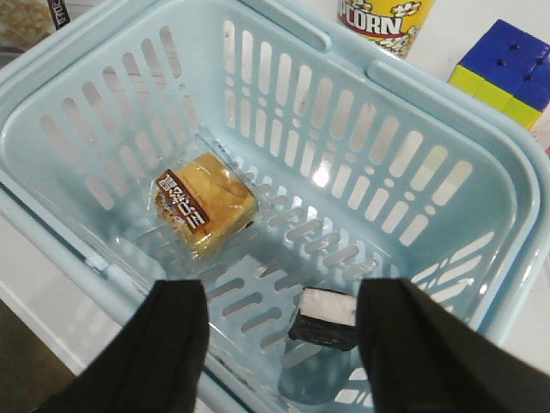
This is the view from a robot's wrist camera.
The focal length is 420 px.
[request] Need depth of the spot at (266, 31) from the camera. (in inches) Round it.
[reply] 13 in
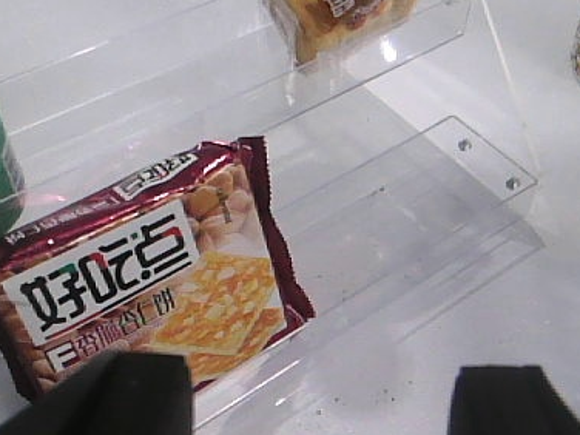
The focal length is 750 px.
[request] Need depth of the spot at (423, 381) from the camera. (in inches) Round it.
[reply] 16 in
